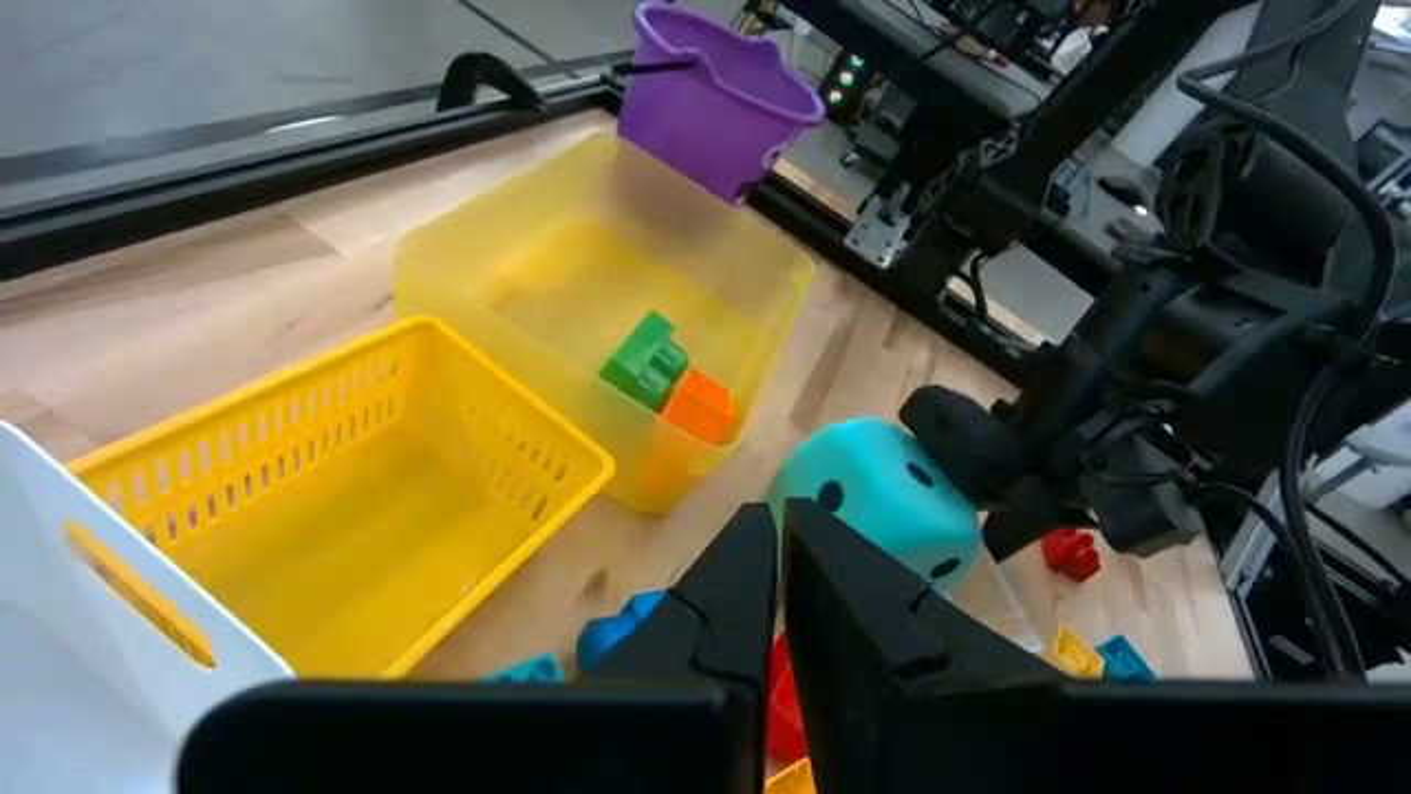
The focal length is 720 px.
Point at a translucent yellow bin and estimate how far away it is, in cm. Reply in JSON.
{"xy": [596, 243], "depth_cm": 53.6}
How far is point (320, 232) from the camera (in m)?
0.409
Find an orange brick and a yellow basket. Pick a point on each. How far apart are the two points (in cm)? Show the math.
Orange brick: at (697, 409), depth ≈ 36.0 cm
Yellow basket: at (349, 495), depth ≈ 30.5 cm
Offset in the image plane ≈ 15.3 cm
Depth offset = 36.0 − 30.5 = 5.5 cm
Straight-line distance = √(offset in the image plane² + depth offset²) = √(15.3² + 5.5²) = 16.3 cm
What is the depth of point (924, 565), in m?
0.334
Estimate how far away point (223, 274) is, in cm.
35.7
